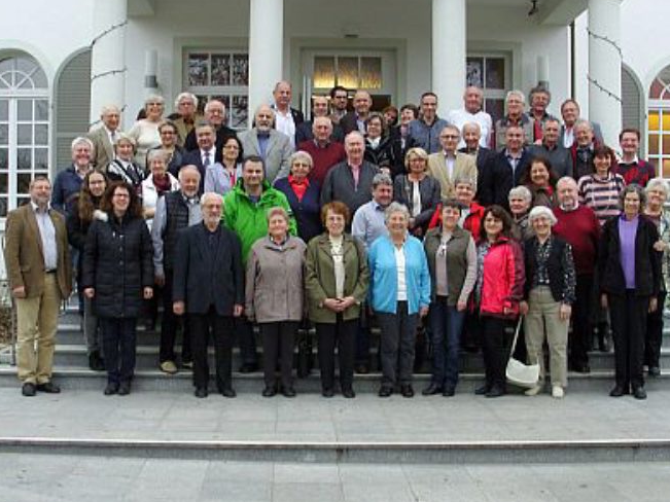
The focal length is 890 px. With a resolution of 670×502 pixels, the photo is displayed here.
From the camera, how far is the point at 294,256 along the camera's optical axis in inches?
303

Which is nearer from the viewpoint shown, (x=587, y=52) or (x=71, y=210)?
(x=71, y=210)

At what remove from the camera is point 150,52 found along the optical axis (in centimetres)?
1304

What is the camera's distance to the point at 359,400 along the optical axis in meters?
7.69

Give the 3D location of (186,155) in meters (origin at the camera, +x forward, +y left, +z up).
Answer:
(8.55, 1.42, 0.91)

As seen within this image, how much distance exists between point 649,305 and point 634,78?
683cm

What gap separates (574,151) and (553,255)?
1569 millimetres

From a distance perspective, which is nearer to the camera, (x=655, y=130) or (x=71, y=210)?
(x=71, y=210)

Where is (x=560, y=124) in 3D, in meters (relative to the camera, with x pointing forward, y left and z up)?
(8.95, -2.24, 1.25)

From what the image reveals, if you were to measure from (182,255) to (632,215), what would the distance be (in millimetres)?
3924

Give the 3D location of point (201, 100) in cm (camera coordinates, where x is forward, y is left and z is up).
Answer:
(1351, 202, 228)

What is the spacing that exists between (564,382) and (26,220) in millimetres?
4932

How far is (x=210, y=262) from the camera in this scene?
7579 mm

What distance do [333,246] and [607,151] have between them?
273cm

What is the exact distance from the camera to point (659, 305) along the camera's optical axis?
804 cm

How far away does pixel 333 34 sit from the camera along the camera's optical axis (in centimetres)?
1330

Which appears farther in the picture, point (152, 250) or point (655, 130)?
point (655, 130)

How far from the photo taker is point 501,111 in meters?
13.7

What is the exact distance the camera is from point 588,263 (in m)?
8.10

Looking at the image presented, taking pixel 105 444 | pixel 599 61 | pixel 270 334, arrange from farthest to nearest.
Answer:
pixel 599 61
pixel 270 334
pixel 105 444

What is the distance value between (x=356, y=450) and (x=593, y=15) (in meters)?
7.14

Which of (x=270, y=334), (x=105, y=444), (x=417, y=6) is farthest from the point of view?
(x=417, y=6)

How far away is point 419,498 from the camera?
17.7 ft
